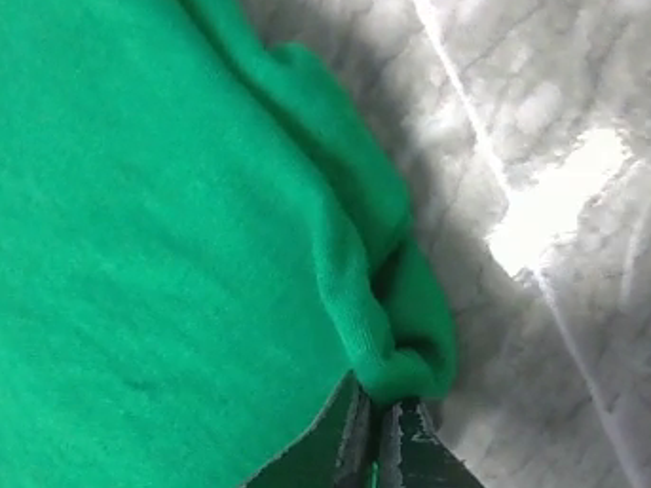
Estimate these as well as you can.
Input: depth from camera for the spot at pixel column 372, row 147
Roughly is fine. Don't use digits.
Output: one hundred forty-two millimetres
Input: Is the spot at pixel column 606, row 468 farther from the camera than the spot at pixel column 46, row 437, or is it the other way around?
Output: the spot at pixel column 46, row 437
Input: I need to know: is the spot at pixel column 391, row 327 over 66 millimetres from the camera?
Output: yes
